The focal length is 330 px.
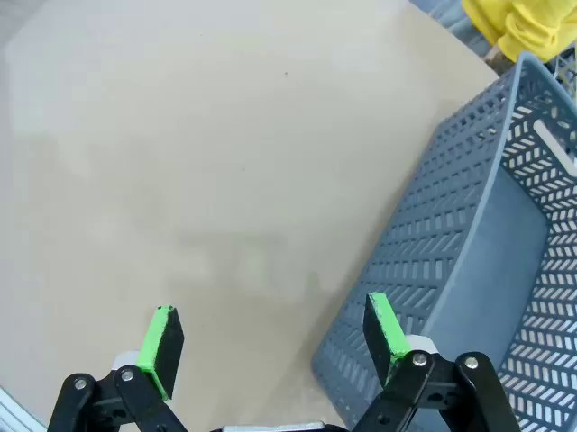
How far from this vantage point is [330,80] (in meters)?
0.281

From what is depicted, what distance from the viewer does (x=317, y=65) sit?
0.281m

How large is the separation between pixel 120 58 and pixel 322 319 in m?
0.292

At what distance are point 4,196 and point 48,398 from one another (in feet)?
0.595

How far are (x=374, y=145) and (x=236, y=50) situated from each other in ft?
0.500

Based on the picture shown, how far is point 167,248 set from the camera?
0.781 ft

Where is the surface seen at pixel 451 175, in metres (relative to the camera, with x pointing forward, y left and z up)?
(0.207, -0.113, 0.035)

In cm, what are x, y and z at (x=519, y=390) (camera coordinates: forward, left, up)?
(23.9, -23.1, -16.4)

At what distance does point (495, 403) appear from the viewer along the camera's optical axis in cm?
6.9

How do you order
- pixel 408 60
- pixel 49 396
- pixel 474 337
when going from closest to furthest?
1. pixel 49 396
2. pixel 474 337
3. pixel 408 60

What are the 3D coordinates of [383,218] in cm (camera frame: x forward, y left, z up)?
(27.6, -8.2, 0.7)

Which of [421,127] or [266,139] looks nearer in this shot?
[266,139]

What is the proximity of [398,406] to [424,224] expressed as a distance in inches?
6.14

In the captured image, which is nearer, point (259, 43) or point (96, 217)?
point (96, 217)

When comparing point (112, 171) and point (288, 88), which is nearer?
point (112, 171)

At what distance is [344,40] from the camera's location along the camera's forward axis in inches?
11.44

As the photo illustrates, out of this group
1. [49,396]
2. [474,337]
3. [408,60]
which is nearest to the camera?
[49,396]

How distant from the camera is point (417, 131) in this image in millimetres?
294

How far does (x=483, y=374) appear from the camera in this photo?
8.0cm

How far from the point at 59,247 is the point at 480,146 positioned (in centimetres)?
32.0

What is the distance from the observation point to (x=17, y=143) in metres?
0.217

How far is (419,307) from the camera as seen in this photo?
6.02 inches

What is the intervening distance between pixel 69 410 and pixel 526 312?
401 millimetres
